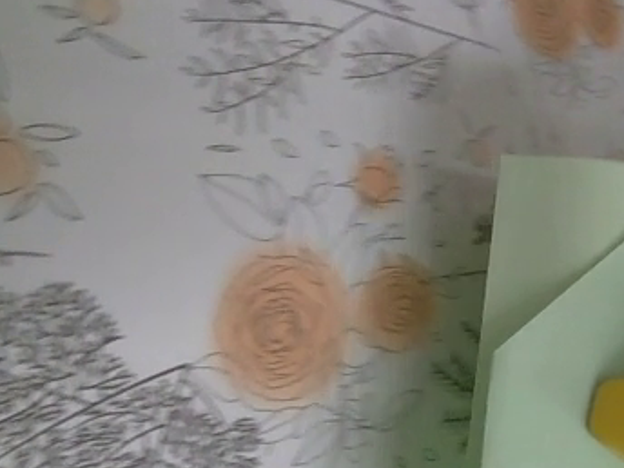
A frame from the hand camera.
(1) Please report the distance between the lens and the surface at x=485, y=410. Report lengths in cm. Roughly is fine. Return JSON.
Solution: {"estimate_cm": 18}
(2) Distance from camera to the plane at x=554, y=459: does it exceed 10 cm? Return JSON.
Solution: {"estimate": true}
(3) Quick one: depth of the surface at x=619, y=44 (cm)? Roughly is fine. Return JSON.
Solution: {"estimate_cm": 31}
(4) What's the z-distance of the surface at x=543, y=6 from the camera (cm)? Roughly is fine. Return JSON.
Solution: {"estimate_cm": 27}
(5) does the surface at x=492, y=456 sit further than 9 cm away from the lens
Return JSON.
Solution: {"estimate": true}
(6) Is the surface at x=370, y=51 more distant from the camera than 30 cm? Return JSON.
Solution: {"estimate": false}
(7) Say the depth of the surface at x=129, y=151. Report lengths in cm. Roughly is fine. Return JSON.
Solution: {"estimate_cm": 17}
(8) Estimate the camera's range to the surface at x=505, y=276. Report lengths in cm. Roughly is fine. Return JSON.
Solution: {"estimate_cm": 18}
